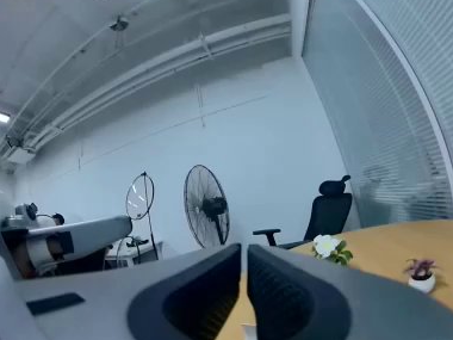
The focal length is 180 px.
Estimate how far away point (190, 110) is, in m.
2.291
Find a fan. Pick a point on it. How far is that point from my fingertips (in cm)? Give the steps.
Where the fingertips would meet: at (236, 239), depth ~ 10.7 cm
Fan: at (206, 209), depth ~ 155.1 cm
Forward = object depth - fingertip depth = 155.1 - 10.7 = 144.4 cm
Right of the fingertips ~ -35.8 cm
Down from the fingertips ~ 43.5 cm
Straight-line distance = sqrt(forward**2 + right**2 + down**2) = sqrt(144.4**2 + (-35.8)**2 + 43.5**2) = 155.0 cm
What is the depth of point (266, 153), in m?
1.977
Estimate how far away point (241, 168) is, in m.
2.002
